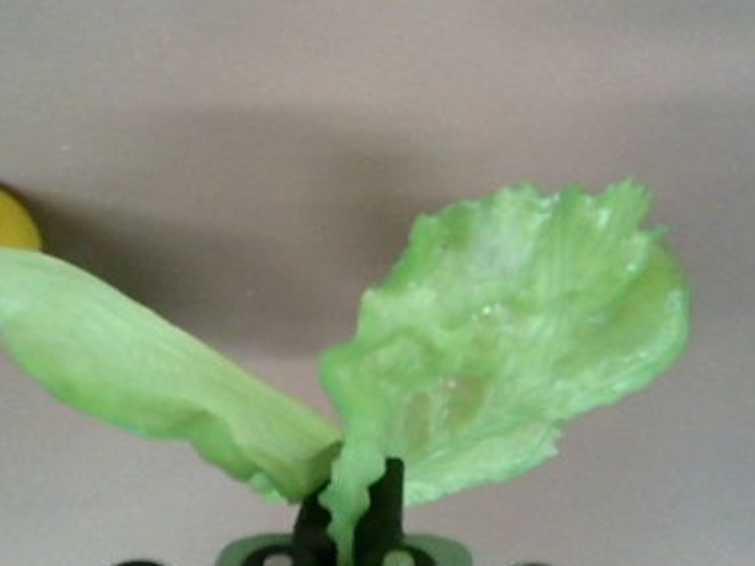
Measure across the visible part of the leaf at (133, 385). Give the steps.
True size: about 2.2 cm
Endpoints: (112, 421), (171, 325)
Size in the image = sqrt((171 - 112)^2 + (421 - 325)^2) = 113 px
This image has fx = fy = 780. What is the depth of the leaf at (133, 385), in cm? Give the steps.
Depth = focal length * true size / size in the image = 780 * 2.2 / 113 = 15.2 cm
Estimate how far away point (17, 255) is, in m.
0.152
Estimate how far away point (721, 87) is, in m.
0.243
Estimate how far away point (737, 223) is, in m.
0.263
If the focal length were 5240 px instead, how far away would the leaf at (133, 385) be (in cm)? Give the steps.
Depth = focal length * true size / size in the image = 5240 * 2.2 / 113 = 102.0 cm
